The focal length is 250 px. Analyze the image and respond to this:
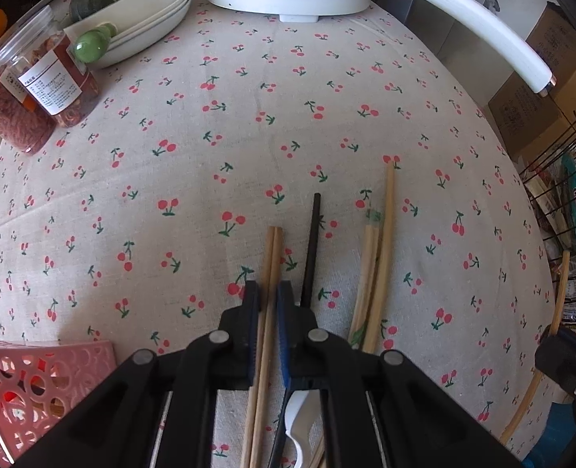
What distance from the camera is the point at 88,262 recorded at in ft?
0.400

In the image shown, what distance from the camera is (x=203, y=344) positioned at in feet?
0.241

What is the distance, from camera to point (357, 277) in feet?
0.432

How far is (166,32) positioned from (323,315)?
29.3 centimetres

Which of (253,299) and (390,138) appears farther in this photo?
(390,138)

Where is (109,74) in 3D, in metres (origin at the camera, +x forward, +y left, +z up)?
(0.163, 0.181, 0.166)

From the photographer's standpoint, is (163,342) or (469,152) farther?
(469,152)

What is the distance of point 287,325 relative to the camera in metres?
0.085

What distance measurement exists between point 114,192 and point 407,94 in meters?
0.245

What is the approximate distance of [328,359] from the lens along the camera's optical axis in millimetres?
68

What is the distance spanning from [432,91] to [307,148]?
0.154 m

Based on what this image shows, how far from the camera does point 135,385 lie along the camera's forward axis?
5.1 cm

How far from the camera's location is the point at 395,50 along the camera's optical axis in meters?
0.190

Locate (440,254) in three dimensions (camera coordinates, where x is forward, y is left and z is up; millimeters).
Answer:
(137, -99, -14)

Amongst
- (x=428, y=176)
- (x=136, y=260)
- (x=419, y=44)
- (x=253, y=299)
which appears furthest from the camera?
(x=419, y=44)

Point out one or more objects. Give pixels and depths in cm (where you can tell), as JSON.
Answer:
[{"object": "pink perforated basket", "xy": [30, 380]}, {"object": "white plastic spoon", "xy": [298, 428], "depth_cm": 9.1}]

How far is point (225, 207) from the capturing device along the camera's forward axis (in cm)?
13.8

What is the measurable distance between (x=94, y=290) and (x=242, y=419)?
12.0cm
